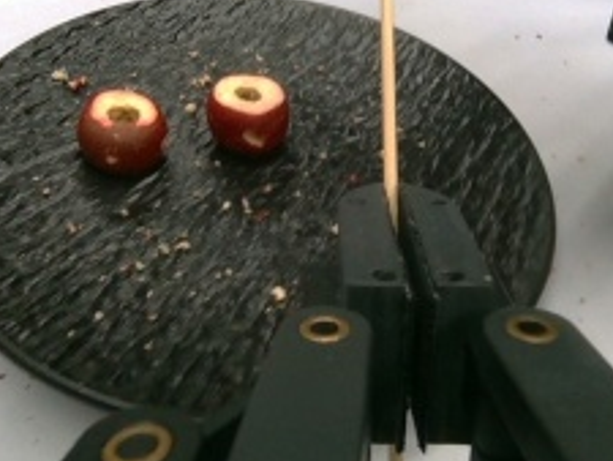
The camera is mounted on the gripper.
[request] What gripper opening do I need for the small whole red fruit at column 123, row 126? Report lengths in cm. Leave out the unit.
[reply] 2.9
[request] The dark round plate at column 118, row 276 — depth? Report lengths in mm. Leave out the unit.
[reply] 173
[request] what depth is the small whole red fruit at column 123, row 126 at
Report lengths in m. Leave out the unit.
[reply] 0.196
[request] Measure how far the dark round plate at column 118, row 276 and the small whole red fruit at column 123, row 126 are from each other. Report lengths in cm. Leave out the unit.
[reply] 5.2
